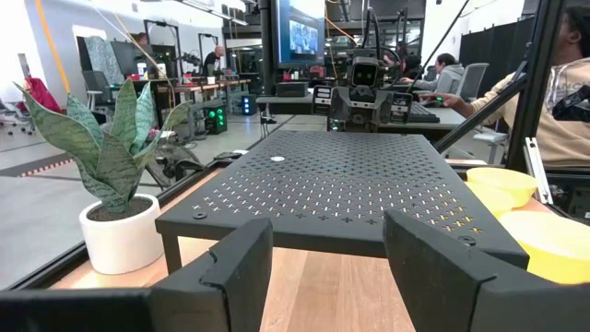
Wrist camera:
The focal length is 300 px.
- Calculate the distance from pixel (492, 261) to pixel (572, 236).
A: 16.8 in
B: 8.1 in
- A: 16.8 in
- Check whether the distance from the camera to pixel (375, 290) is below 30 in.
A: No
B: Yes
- B: Yes
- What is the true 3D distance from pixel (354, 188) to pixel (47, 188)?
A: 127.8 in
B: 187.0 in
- A: 127.8 in
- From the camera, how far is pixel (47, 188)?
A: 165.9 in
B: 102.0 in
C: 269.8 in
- B: 102.0 in
